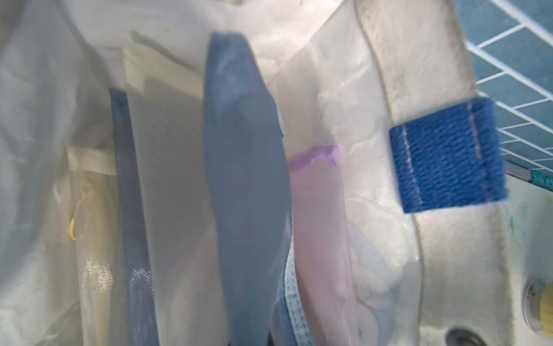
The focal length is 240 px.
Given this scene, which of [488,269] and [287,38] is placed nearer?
[488,269]

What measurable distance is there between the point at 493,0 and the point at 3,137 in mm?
324

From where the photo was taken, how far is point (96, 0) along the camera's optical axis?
73 mm

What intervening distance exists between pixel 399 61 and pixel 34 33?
13.0cm

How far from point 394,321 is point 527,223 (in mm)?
627

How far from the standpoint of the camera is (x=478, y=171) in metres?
0.091

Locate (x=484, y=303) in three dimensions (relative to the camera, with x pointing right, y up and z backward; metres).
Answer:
(0.076, -0.045, -0.096)

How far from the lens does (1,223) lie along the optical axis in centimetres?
7.5

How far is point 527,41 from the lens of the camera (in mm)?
246

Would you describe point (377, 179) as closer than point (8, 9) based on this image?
No

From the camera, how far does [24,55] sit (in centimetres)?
6.8

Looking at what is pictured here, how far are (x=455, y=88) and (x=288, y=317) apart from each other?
0.097m

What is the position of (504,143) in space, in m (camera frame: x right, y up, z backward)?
(0.380, 0.047, -0.441)

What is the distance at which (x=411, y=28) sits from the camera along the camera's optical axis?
0.309 ft

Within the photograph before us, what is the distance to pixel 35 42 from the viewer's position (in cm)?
7.0

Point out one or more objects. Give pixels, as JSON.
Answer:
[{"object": "blue pencil pouch", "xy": [246, 178]}]

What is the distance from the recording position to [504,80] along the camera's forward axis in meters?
0.298
